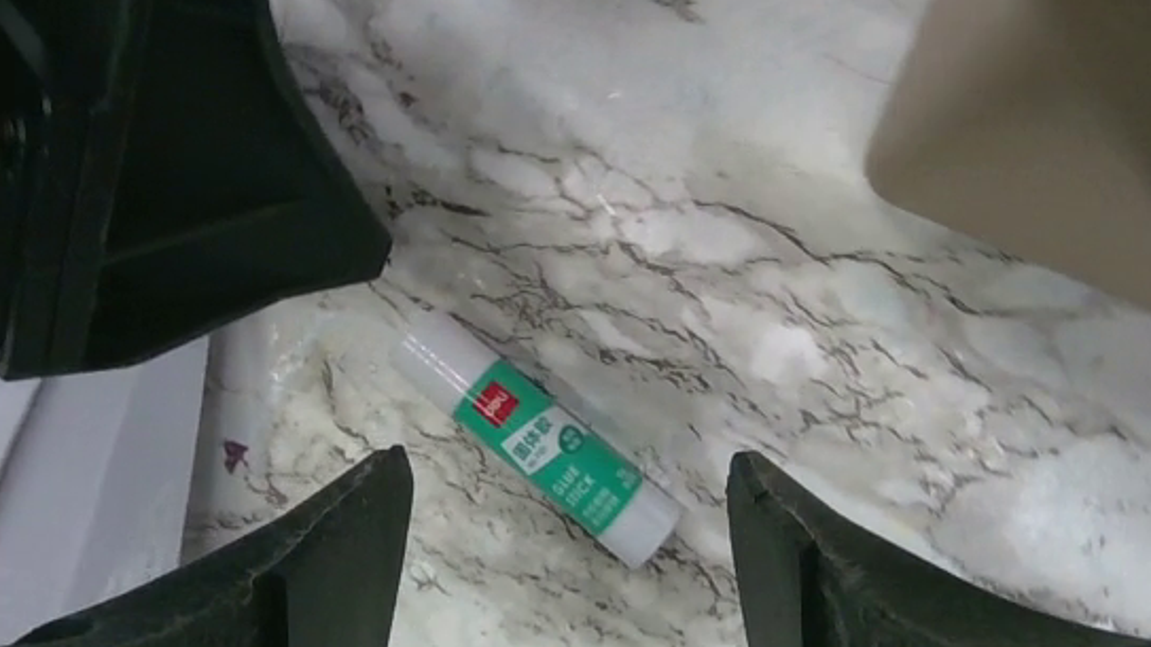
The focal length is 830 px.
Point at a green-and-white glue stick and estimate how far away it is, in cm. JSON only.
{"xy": [452, 368], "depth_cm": 20.9}
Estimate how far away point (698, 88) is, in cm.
21.3
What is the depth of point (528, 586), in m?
0.225
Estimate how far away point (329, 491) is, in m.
0.125
